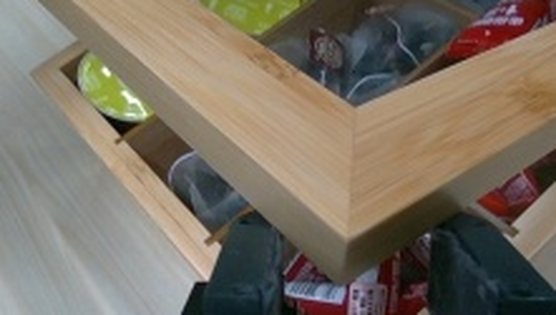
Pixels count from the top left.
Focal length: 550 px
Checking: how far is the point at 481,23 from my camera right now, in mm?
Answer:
201 mm
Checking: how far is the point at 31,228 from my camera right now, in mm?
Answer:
314 mm
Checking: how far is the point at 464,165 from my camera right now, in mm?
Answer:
87 mm
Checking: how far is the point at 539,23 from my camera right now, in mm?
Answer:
208 mm
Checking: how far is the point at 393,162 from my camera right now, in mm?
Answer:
87 mm
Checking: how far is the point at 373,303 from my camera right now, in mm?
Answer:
175 mm
